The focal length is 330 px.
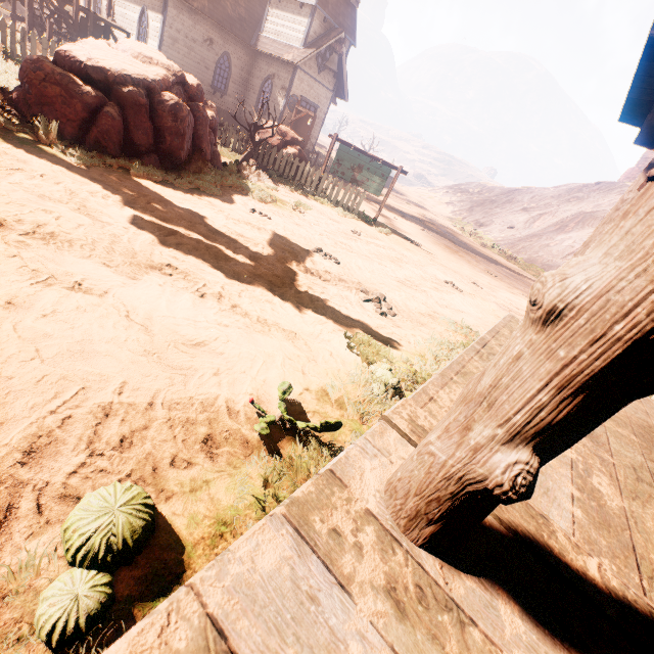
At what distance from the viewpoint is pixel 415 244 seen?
1352 centimetres

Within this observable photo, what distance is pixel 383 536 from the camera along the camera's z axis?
1.05 metres

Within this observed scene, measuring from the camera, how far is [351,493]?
1132 millimetres

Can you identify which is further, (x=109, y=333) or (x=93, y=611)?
(x=109, y=333)

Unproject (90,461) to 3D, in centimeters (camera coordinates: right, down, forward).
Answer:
(-129, 73, 179)

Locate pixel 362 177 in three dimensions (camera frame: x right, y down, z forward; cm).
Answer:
(143, -608, 1327)

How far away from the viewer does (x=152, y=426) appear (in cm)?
211

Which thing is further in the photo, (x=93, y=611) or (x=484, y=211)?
(x=484, y=211)

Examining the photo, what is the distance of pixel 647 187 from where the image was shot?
701mm

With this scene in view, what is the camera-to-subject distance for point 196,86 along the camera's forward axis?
7945 mm

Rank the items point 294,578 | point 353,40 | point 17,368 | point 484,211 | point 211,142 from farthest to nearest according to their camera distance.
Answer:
point 484,211
point 353,40
point 211,142
point 17,368
point 294,578

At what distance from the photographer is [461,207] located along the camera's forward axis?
5403 cm

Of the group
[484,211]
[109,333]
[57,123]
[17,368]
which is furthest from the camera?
[484,211]

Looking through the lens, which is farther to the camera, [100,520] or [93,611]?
[100,520]

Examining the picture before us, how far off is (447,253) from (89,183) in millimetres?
14072

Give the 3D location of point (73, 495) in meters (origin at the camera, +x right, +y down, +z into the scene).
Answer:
(-1.25, 0.83, 1.61)

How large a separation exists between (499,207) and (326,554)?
197 feet

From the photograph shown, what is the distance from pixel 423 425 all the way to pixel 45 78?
793cm

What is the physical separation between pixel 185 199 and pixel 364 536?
6.67m

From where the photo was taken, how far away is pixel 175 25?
58.5ft

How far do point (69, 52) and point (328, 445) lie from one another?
25.8ft

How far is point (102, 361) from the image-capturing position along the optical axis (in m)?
2.39

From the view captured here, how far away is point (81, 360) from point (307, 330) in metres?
2.25
